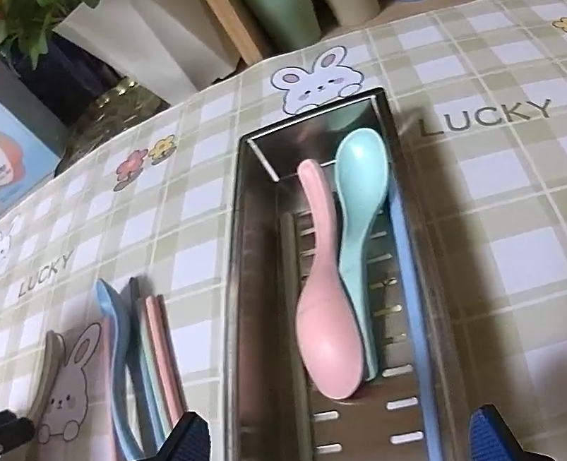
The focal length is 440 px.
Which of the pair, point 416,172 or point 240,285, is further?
point 416,172

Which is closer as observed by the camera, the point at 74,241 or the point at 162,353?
the point at 162,353

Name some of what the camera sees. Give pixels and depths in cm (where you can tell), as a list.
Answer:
- blue chopstick [424, 379]
- mint spoon [361, 188]: 24.4 cm
- pink spoon [325, 330]: 18.9 cm
- steel utensil tray [237, 407]: 16.8 cm

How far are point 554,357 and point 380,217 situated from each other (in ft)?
0.404

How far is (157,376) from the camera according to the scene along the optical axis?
0.241 metres

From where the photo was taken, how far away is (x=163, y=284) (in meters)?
0.294

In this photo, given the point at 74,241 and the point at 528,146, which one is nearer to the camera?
the point at 528,146

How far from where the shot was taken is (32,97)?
59.0 centimetres

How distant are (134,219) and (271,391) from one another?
22.4 centimetres

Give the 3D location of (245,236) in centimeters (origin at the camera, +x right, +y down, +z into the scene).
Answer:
(-2.0, 0.3, 22.9)

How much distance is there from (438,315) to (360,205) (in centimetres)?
9.7

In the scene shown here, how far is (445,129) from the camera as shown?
26.6cm

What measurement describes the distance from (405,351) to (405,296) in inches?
1.08

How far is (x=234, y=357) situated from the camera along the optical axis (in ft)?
0.598

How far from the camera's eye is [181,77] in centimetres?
46.5

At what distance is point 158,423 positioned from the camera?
0.727 feet

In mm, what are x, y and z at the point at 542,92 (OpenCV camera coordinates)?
(171, -103, 252)

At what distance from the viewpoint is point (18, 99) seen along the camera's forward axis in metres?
0.559
